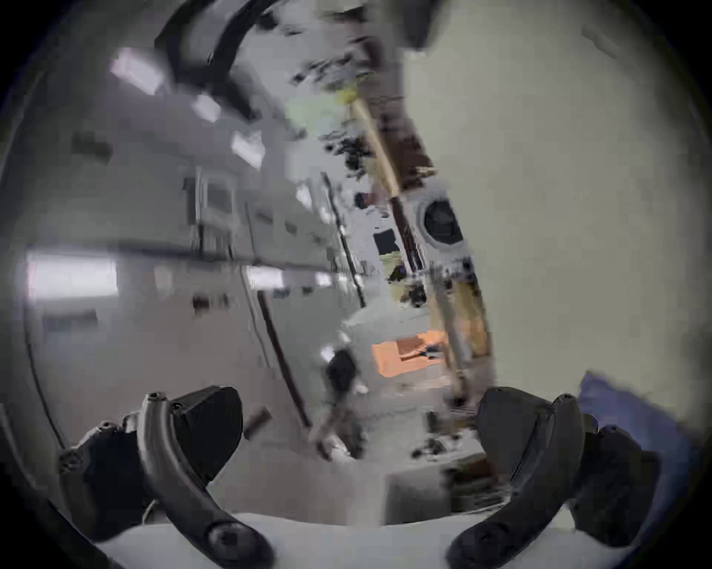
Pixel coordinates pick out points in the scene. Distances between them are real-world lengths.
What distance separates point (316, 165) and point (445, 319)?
6498 mm

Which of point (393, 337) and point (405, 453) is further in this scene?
point (393, 337)

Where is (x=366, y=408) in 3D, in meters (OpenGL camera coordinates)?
(0.302, -3.771, -5.732)

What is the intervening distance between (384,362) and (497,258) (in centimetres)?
621.8

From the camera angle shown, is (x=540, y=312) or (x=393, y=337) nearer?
(x=540, y=312)

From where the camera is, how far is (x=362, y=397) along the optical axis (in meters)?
5.896

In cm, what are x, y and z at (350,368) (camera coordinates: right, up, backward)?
(-17.1, -236.0, -571.3)

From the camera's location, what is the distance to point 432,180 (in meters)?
1.377

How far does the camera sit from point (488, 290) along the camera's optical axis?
33.46 inches

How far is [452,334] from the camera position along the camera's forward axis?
1.418 m

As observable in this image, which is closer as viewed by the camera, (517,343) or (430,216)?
(517,343)

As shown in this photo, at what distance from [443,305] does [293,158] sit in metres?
6.423

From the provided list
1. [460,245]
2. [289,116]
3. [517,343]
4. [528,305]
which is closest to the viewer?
[528,305]

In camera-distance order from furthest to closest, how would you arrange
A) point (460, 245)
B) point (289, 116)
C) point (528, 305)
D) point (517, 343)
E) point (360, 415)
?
point (360, 415)
point (289, 116)
point (460, 245)
point (517, 343)
point (528, 305)

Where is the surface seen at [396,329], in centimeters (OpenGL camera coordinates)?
(122.0, -136.9, -628.8)

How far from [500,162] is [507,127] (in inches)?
4.45

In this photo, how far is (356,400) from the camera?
19.290 feet

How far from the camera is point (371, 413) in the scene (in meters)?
5.676

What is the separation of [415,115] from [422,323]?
19.584 ft

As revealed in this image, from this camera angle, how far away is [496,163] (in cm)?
41.7

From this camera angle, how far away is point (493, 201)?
533mm

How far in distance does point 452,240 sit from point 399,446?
17.431 feet

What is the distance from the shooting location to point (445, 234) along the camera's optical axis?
4.554 feet
